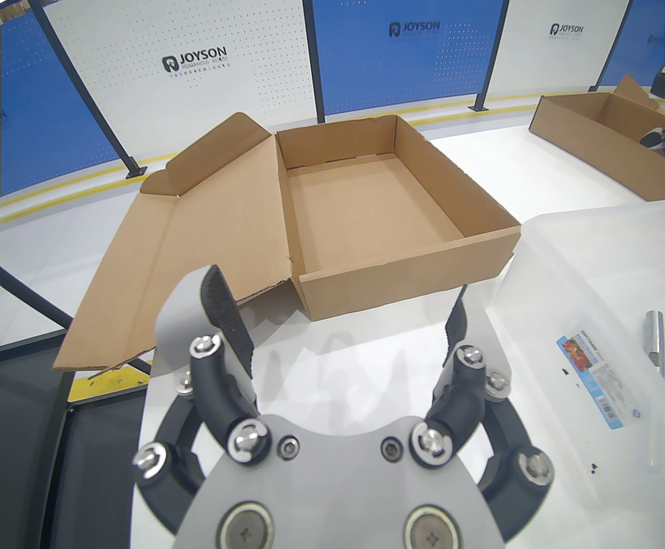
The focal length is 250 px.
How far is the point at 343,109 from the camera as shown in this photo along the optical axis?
1.842 metres

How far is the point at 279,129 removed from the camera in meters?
1.811

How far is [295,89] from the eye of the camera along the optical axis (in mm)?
1680

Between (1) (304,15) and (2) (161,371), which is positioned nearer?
(2) (161,371)

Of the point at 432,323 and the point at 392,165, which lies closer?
the point at 432,323

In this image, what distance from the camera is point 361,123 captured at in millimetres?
423

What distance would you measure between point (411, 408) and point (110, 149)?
2.194 meters

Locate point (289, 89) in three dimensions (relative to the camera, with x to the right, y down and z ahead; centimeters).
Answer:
(-22.9, -126.7, 166.8)

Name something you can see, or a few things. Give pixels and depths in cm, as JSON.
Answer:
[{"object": "tray", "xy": [567, 270], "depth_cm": 15.2}]

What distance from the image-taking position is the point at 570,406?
16.5cm

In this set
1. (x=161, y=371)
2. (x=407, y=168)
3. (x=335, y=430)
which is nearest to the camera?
(x=335, y=430)

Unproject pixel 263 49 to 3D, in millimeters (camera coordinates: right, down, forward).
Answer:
(-376, -1403, 1488)

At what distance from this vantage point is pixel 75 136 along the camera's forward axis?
142.6cm

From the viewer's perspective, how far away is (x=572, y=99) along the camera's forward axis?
47.0cm

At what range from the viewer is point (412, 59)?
5.581ft

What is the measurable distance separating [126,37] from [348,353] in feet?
6.798

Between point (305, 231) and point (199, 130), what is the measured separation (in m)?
1.785

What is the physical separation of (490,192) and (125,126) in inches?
80.99
